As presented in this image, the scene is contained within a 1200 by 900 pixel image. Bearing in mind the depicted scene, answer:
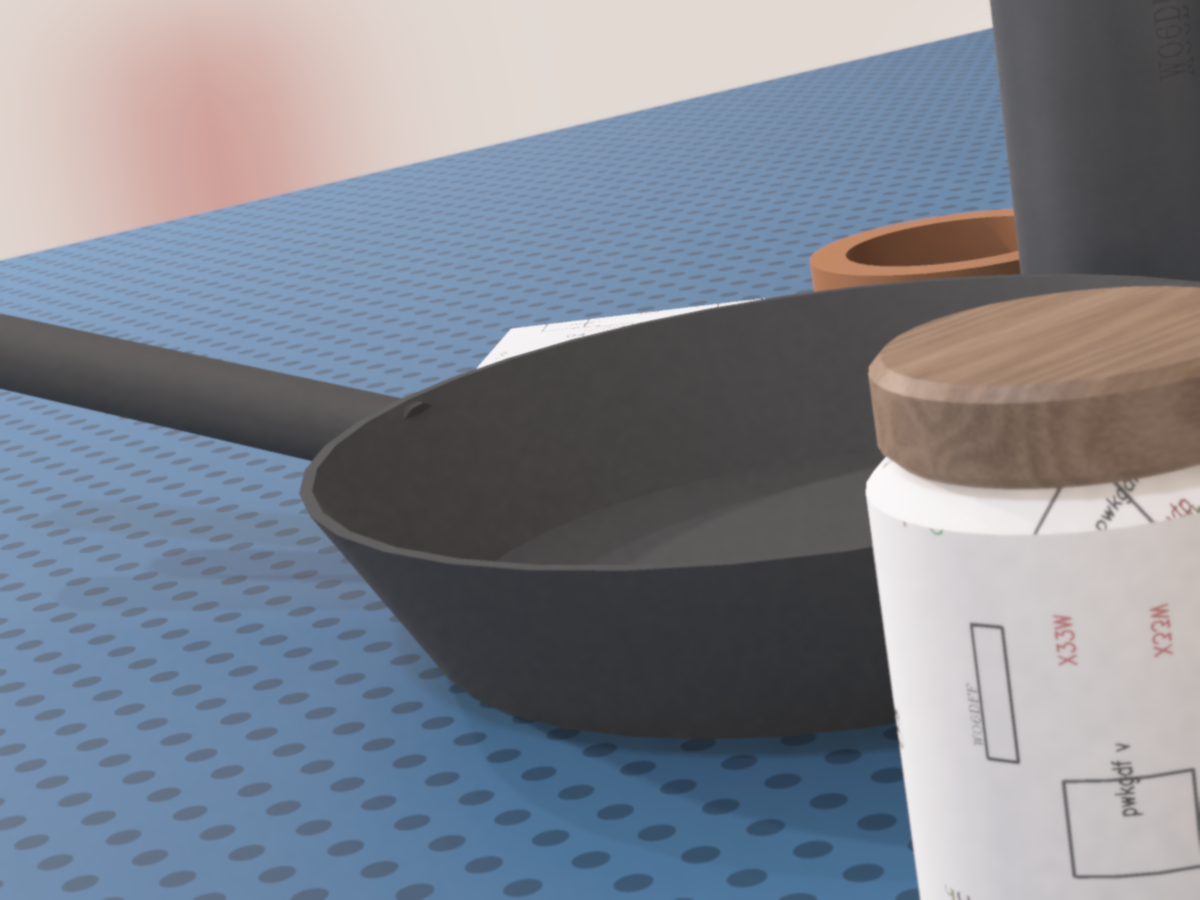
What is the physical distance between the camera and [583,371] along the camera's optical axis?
0.66m

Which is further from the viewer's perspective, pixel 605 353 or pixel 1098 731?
pixel 605 353

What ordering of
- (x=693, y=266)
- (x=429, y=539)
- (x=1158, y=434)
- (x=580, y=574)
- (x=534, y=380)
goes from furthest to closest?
1. (x=693, y=266)
2. (x=534, y=380)
3. (x=429, y=539)
4. (x=580, y=574)
5. (x=1158, y=434)

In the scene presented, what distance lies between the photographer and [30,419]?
0.89 m

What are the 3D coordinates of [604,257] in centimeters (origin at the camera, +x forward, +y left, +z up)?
(103.3, -0.2, 8.3)

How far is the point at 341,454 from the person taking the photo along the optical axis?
584 millimetres

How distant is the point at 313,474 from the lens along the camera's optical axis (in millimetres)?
561

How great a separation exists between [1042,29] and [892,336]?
0.327 feet

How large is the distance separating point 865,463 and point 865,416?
0.060ft

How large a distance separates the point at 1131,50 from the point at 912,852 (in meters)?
0.32

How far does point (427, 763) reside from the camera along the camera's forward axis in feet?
1.63

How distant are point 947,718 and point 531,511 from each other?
0.964 ft

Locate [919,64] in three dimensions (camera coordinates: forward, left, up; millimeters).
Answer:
(1525, -204, 246)

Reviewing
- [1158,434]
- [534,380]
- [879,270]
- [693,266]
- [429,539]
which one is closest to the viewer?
[1158,434]

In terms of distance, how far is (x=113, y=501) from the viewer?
0.75 m

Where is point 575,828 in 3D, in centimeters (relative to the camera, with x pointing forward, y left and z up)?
(45.2, 0.5, -7.2)

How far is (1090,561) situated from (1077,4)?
1.233 ft

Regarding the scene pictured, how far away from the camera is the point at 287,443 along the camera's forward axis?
0.63 m

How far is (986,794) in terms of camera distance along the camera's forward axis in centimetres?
34.4

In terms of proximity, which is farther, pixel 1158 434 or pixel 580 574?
pixel 580 574

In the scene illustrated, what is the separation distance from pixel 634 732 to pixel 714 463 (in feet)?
0.58

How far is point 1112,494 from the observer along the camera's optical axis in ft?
1.07
